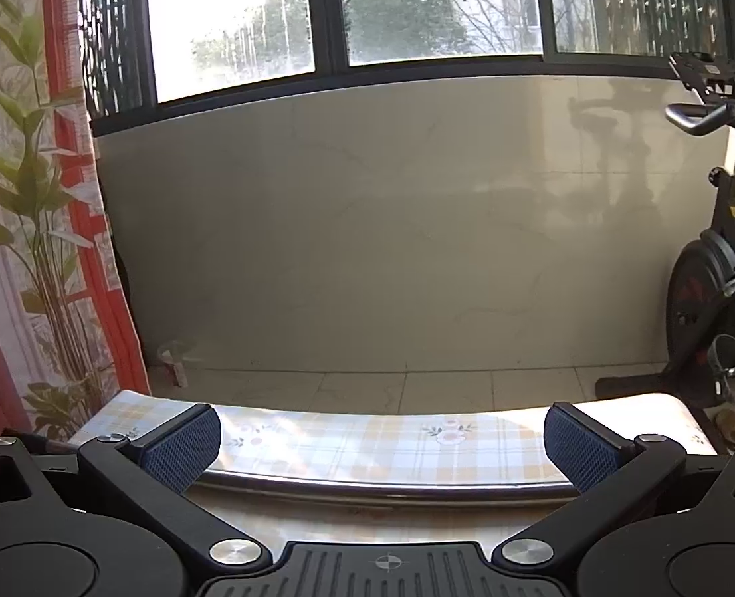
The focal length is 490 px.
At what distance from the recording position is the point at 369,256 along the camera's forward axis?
1.641 metres

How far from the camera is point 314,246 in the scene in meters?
1.670

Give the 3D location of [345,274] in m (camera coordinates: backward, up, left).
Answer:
(-1.684, 0.080, 0.076)

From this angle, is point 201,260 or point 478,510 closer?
point 478,510

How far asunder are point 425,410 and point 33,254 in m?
1.200

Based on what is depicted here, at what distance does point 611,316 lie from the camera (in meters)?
1.522

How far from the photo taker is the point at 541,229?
1.490 meters

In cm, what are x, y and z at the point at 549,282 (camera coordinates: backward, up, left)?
(-154.0, 5.1, -58.9)

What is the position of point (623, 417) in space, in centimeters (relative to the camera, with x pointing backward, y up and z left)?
(-60.9, -16.7, -35.2)

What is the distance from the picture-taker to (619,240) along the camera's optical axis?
1441mm

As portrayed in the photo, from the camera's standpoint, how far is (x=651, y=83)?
4.096 ft

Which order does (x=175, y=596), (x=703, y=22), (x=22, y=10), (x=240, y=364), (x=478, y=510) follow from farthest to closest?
(x=240, y=364), (x=703, y=22), (x=22, y=10), (x=478, y=510), (x=175, y=596)

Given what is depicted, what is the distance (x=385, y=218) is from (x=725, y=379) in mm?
1126

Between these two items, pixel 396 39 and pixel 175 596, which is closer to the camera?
pixel 175 596

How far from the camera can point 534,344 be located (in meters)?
1.618

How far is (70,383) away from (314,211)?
94.4 cm

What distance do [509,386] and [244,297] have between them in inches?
39.14

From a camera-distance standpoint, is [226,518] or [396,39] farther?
[396,39]

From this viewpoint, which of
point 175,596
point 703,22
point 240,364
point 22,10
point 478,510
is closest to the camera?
point 175,596

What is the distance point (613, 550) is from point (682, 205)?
1656 mm

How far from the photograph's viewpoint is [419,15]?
145.6 centimetres

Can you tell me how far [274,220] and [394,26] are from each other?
78.3 cm

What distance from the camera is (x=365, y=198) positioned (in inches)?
61.97
